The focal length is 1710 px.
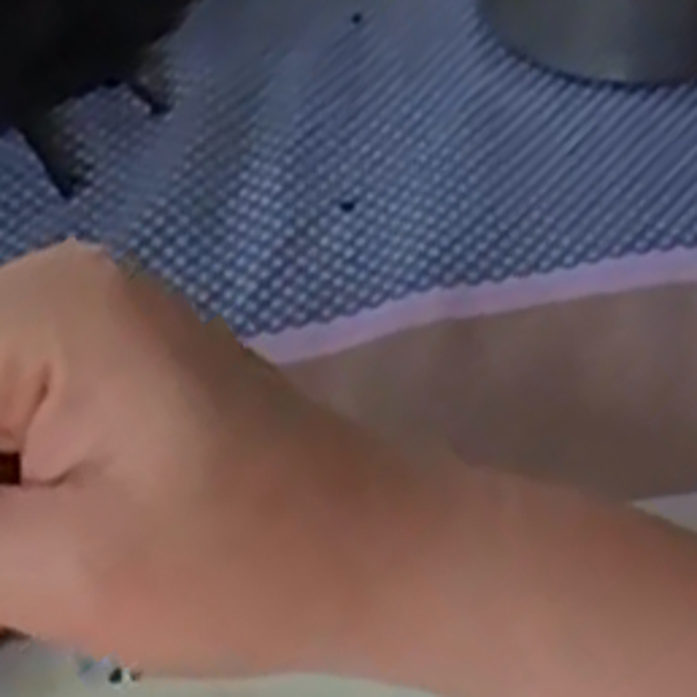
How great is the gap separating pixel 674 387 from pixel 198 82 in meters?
0.191

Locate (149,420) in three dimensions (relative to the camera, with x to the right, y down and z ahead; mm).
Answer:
(-29, 10, 248)

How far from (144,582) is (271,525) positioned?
0.020m

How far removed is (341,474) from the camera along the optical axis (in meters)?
0.260

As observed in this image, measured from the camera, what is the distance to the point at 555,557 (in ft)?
0.899

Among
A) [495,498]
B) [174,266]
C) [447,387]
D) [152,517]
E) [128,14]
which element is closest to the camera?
[152,517]

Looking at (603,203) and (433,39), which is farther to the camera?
(433,39)

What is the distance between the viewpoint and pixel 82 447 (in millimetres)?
250

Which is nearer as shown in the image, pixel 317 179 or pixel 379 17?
pixel 317 179

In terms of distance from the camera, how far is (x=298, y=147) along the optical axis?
50.7 centimetres

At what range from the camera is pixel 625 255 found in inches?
18.23

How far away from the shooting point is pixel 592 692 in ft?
0.910

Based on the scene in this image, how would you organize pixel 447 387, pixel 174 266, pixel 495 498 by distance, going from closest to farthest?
1. pixel 495 498
2. pixel 447 387
3. pixel 174 266

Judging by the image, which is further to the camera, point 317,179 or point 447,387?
point 317,179

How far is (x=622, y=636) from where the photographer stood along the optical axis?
0.904ft

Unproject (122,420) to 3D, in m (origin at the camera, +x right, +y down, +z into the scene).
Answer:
(-0.032, 0.010, 0.248)

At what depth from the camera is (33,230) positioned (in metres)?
0.480

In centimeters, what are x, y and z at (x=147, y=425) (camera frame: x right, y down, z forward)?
(-2.9, 1.1, 24.8)

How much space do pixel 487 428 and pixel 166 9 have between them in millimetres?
203

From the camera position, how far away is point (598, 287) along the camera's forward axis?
1.485 ft

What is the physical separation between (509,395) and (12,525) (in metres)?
0.195

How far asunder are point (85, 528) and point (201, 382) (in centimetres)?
2.7

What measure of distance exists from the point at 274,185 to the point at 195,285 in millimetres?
45
